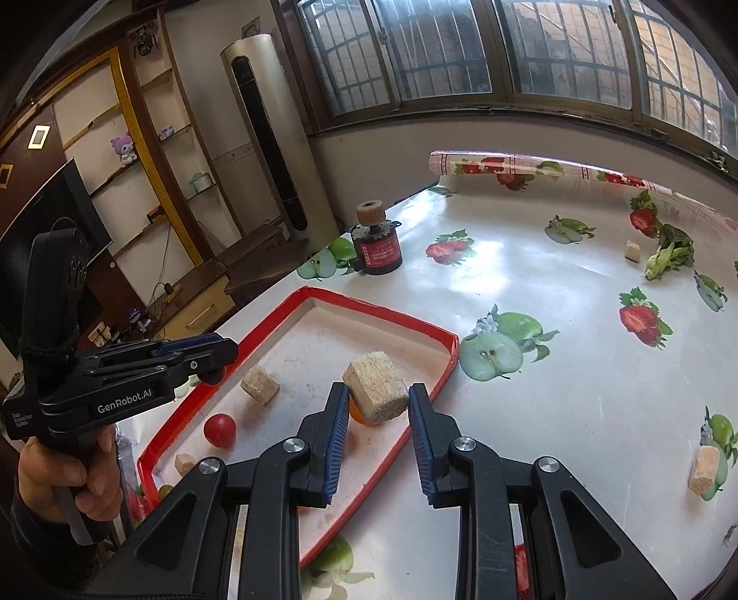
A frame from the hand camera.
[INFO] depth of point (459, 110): 39.8 in.
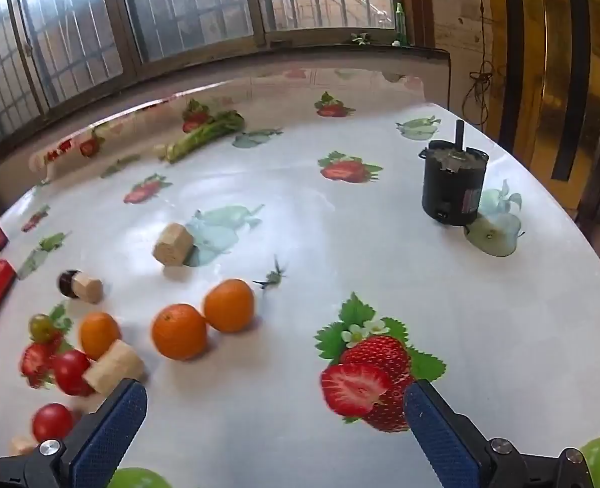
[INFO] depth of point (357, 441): 5.2 in.
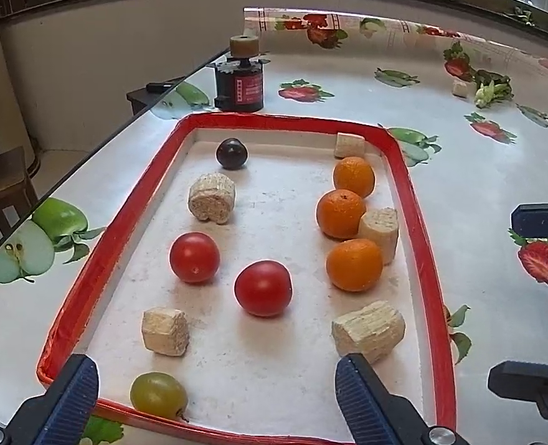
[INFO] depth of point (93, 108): 68.4 in.
